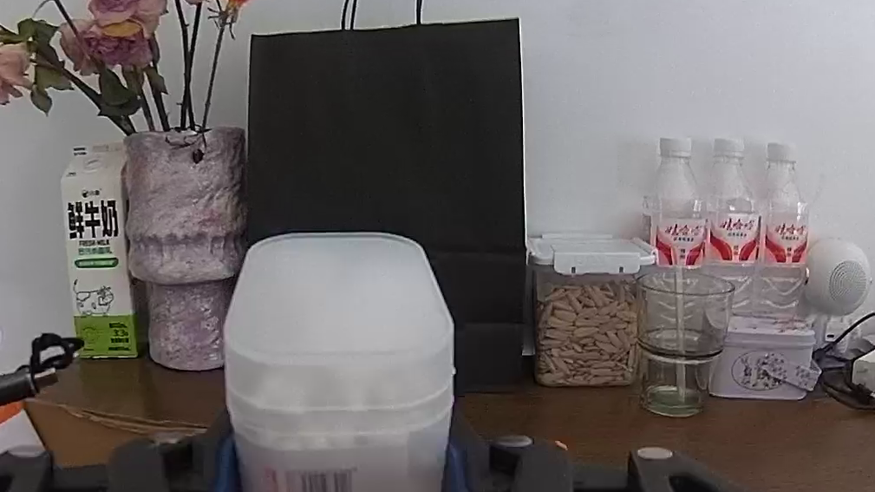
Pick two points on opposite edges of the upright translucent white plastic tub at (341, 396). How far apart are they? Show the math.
Real span: about 3.6 cm
Opposite edges: (227, 409), (452, 409)
Span in the image = 452 - 227 = 225 px
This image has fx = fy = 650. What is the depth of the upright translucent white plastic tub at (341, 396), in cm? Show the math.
Distance from the camera = focal length * real span / span in the image = 650 * 3.6 / 225 = 10.4 cm
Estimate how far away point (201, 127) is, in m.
0.596
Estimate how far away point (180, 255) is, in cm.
61.1
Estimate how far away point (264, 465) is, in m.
0.100
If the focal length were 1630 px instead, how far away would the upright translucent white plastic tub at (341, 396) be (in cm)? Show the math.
Distance from the camera = focal length * real span / span in the image = 1630 * 3.6 / 225 = 26.1 cm
